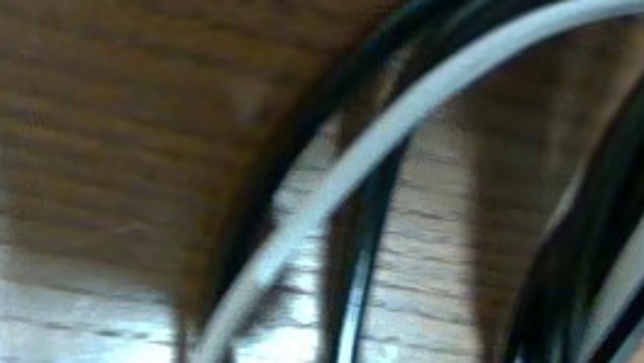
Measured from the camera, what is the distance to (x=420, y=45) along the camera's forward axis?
0.095 metres

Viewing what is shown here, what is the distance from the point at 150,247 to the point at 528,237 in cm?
5.0

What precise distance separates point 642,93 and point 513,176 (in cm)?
2.3

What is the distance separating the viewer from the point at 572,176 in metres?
0.106

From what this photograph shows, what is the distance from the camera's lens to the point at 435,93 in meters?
0.095

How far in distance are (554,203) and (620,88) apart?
18mm

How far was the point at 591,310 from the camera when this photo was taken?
9.0 centimetres

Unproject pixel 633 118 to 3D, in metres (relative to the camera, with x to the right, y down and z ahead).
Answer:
(0.035, -0.007, 0.087)

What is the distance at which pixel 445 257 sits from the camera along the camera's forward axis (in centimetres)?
10.9

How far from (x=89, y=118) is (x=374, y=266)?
0.131 feet

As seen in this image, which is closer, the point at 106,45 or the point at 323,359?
the point at 106,45

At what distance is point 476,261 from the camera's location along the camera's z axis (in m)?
0.109

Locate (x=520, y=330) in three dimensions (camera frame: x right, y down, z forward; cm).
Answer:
(2.6, 1.9, 10.1)

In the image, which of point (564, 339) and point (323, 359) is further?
point (323, 359)

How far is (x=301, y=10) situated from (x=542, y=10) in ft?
0.094

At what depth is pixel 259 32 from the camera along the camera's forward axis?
0.094 meters

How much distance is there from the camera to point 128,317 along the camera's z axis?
4.17 inches

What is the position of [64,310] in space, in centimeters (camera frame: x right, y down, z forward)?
(-3.2, 1.6, 10.4)

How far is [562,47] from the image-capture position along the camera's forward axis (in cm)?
9.8

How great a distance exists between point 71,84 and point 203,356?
3.9 cm
